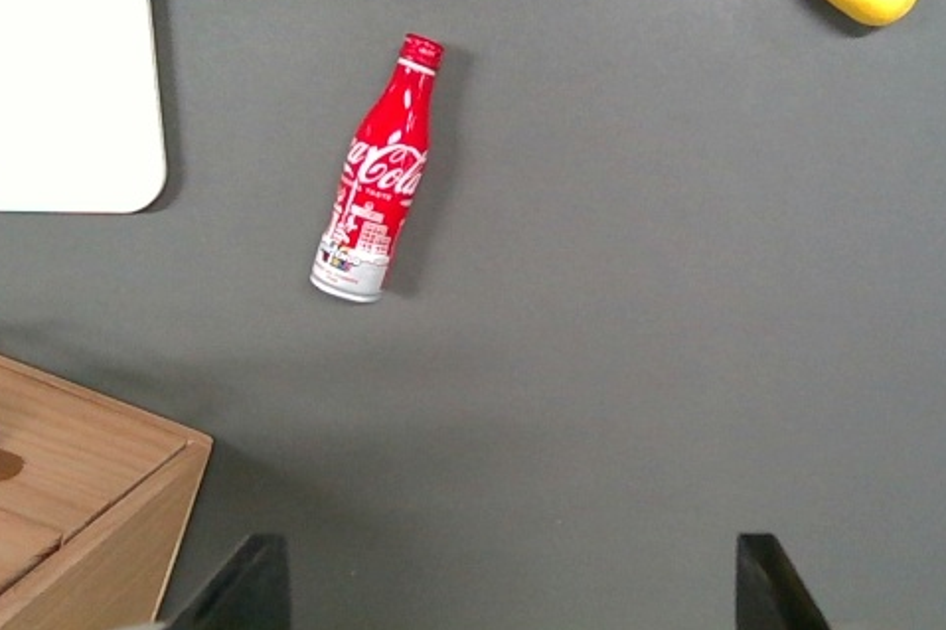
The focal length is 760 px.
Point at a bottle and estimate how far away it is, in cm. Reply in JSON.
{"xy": [382, 168], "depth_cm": 51.1}
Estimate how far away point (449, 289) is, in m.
0.580
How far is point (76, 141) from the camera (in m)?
0.558
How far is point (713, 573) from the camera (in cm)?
62.9
